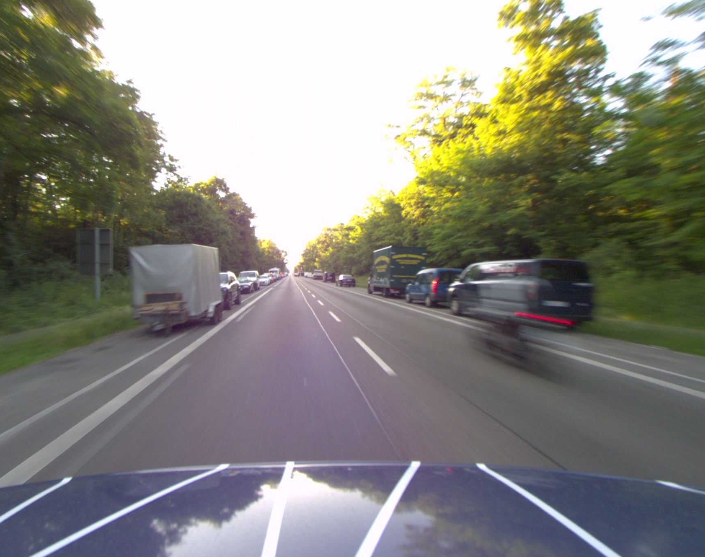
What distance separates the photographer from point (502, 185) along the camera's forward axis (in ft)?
82.6

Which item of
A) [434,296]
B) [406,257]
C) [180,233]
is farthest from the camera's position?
[180,233]

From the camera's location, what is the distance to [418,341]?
928 centimetres

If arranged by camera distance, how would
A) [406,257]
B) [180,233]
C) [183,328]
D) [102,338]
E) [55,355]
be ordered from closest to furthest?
[55,355], [102,338], [183,328], [406,257], [180,233]

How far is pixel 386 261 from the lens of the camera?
2366 centimetres

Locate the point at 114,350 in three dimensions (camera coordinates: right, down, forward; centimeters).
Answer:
(-559, 169, 792)

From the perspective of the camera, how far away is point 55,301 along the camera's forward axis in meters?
14.3

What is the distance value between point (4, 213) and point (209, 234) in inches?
758

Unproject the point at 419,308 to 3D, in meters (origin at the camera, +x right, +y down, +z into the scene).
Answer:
(2.94, 1.39, 18.15)

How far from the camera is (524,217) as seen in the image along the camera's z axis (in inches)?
927

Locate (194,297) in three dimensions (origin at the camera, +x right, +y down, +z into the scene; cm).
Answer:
(-429, 52, 945)

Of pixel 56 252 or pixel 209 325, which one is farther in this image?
pixel 56 252

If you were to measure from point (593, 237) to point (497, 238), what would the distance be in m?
6.01

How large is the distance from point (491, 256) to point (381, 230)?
2186 cm

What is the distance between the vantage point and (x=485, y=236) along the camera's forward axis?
25549mm

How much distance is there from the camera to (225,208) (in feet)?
202

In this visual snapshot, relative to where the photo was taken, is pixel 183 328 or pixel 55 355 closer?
pixel 55 355

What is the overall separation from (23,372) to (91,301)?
12655 millimetres

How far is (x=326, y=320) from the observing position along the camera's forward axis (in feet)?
41.3

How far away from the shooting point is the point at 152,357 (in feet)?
23.4

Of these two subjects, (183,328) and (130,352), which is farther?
(183,328)

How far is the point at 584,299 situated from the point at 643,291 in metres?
6.78

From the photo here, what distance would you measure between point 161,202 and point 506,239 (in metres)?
30.3
